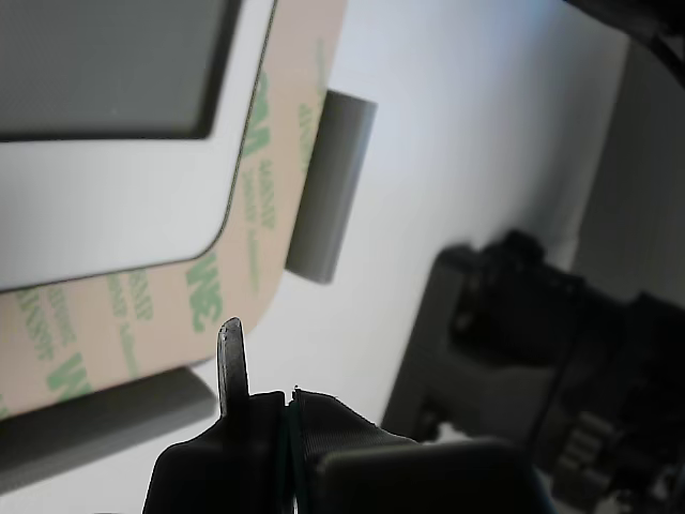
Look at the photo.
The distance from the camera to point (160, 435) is 18.0 cm.
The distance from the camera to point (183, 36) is 15.9 cm.
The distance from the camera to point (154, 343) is 18.5 cm.
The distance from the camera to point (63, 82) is 13.6 cm.
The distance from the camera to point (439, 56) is 38.4 cm.
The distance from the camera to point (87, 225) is 15.4 cm.
